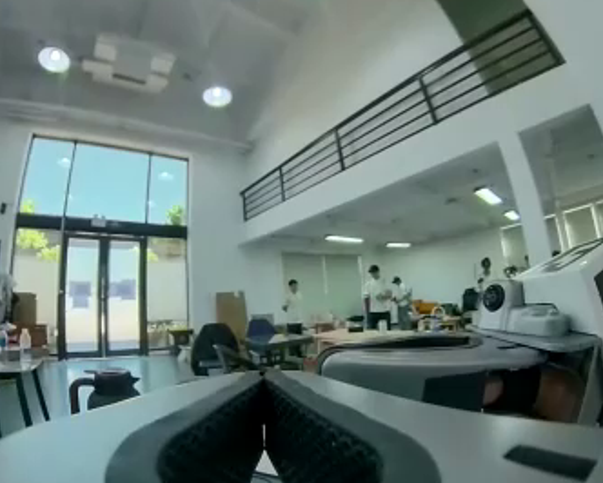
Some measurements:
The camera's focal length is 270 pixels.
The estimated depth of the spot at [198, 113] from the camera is 5.26 metres.
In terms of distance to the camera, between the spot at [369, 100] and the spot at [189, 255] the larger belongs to the spot at [189, 255].
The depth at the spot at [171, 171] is 5.10 metres.
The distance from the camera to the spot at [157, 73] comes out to 3.93 metres.
